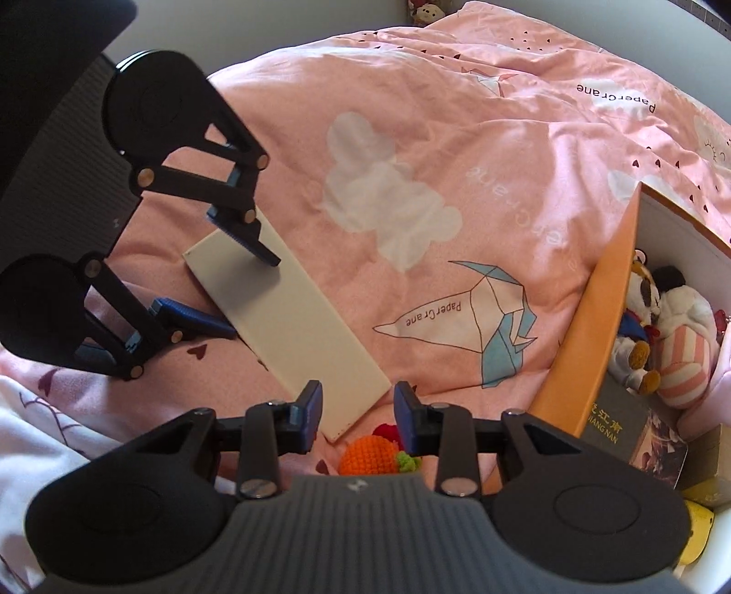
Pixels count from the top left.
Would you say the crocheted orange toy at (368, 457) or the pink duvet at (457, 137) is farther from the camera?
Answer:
The pink duvet sits farther back.
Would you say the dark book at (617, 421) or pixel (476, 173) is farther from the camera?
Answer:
Pixel (476, 173) sits farther back.
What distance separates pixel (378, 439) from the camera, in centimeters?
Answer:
Estimated at 18.9 centimeters.
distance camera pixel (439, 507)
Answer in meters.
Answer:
0.050 meters, roughly.
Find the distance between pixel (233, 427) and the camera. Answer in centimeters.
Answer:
About 8.7 centimeters.
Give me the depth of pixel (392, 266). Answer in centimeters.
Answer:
Roughly 26.5 centimeters.
